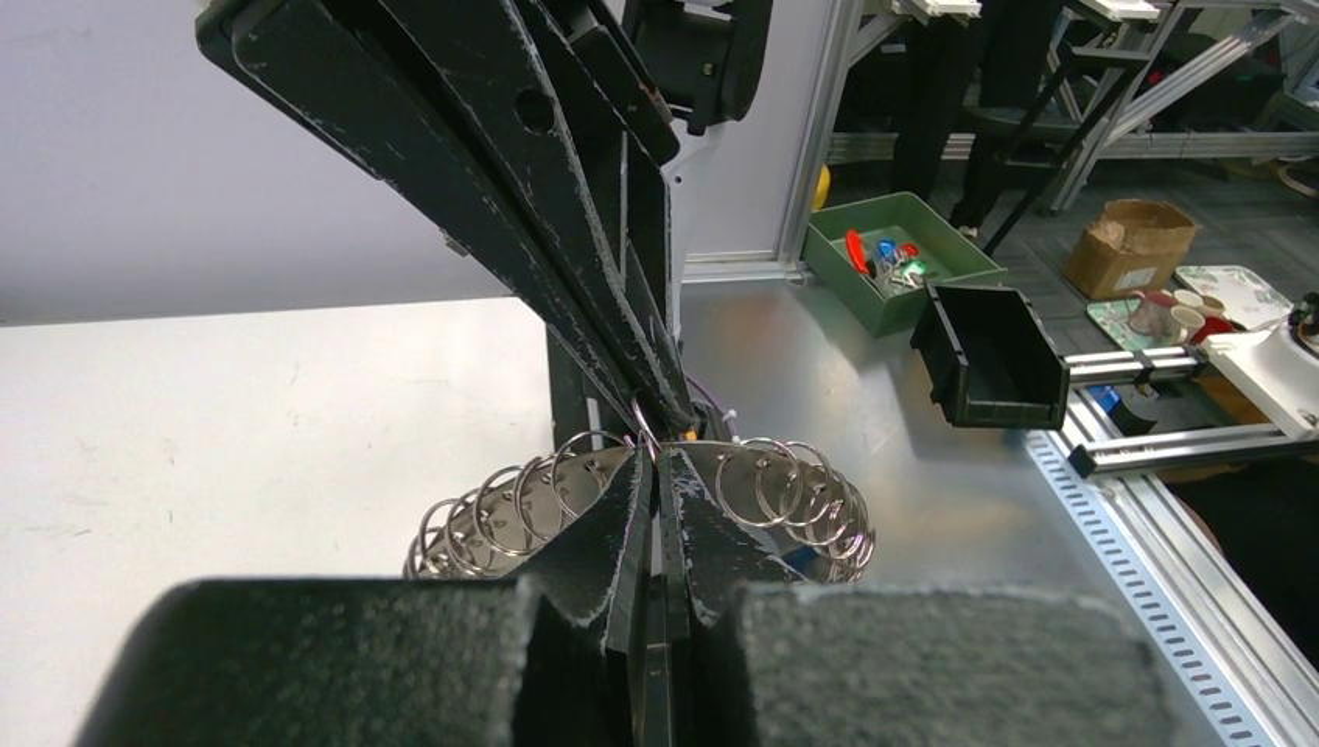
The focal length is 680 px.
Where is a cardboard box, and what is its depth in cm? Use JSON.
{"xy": [1133, 245], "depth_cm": 220.3}
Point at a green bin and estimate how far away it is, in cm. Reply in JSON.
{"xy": [895, 217], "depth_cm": 98.5}
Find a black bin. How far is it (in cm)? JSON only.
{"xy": [1000, 377], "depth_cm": 79.1}
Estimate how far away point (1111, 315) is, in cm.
226.7
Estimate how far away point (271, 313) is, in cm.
78.2
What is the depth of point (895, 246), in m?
0.955
